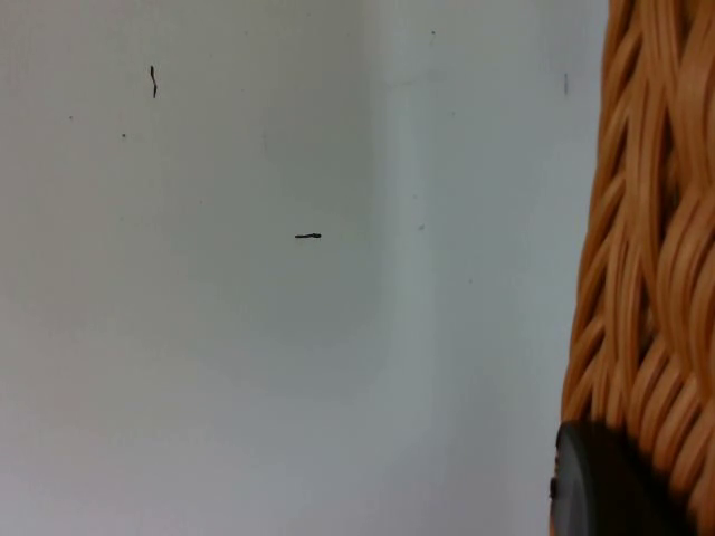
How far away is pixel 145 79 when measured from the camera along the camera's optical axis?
311mm

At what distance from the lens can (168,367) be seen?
1.094 feet

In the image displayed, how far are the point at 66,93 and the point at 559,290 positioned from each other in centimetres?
30.4

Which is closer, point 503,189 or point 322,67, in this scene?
point 322,67

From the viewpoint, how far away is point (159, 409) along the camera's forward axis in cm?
33.5

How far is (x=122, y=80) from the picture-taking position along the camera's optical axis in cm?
30.6

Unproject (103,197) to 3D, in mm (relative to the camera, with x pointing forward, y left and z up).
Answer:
(309, 116, 37)

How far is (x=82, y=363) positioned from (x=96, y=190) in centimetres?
7.9

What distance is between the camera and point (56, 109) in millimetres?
296

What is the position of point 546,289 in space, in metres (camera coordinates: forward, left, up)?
(0.436, -0.117, -0.006)

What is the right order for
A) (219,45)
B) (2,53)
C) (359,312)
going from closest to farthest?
1. (2,53)
2. (219,45)
3. (359,312)

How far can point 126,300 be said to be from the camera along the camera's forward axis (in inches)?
12.62

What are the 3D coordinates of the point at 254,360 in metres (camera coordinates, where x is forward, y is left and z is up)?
(0.353, 0.056, -0.041)

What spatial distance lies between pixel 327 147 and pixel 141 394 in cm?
15.4

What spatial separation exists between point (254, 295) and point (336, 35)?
0.138 m

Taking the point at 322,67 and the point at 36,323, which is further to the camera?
the point at 322,67

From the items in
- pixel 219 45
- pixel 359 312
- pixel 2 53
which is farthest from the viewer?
pixel 359 312

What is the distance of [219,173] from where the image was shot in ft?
1.086

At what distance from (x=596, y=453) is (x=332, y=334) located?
25.1 centimetres

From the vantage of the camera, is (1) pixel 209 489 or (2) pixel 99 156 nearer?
(2) pixel 99 156

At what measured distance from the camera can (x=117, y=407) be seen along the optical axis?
32.6 centimetres

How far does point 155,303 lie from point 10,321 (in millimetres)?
61

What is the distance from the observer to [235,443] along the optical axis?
0.355 metres
